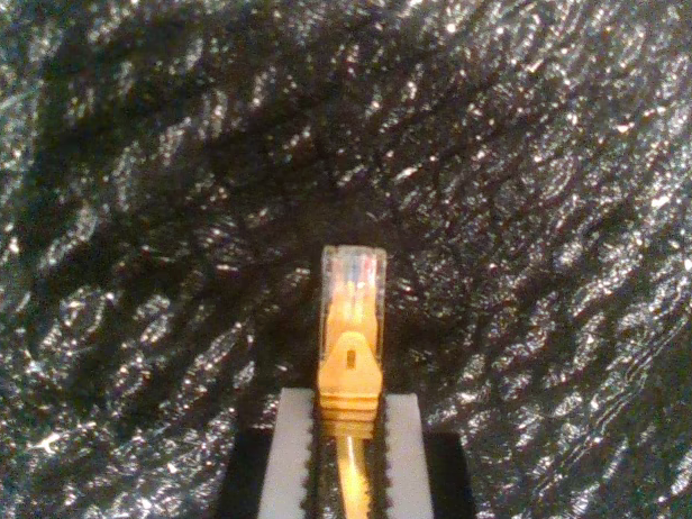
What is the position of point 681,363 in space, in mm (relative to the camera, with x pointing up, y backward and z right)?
(-25, -162, 79)

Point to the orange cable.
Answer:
(349, 470)

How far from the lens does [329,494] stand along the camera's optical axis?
15.4 centimetres

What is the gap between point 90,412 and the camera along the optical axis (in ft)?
0.441

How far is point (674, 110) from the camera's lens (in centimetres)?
13.9

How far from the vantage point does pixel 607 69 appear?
0.133m

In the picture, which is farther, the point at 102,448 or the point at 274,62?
the point at 102,448

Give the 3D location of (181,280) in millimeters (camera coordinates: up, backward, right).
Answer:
(-4, -128, -31)

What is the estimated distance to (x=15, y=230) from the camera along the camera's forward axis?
0.119 metres

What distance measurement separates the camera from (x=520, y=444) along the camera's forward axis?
162 mm

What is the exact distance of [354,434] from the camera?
129 millimetres

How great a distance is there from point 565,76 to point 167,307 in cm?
8.7

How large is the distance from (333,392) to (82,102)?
0.214ft

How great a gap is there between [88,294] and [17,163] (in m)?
0.026

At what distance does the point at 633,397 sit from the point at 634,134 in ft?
0.210

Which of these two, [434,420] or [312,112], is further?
[434,420]

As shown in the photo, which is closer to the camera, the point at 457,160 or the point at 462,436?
the point at 457,160

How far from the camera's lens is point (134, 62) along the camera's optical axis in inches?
4.44
